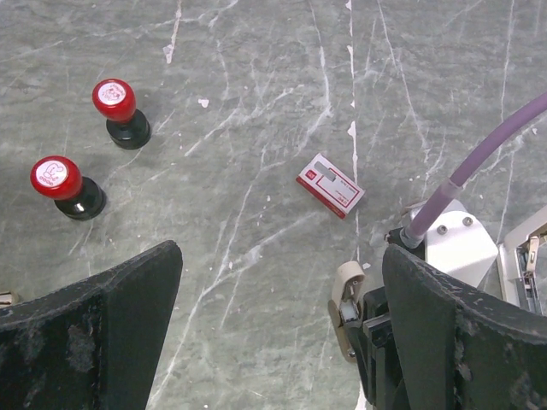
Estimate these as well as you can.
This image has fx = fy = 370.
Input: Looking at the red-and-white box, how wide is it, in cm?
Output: 4.0 cm.
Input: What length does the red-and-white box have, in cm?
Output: 6.8 cm.
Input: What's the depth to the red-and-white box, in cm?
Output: 40.4 cm.
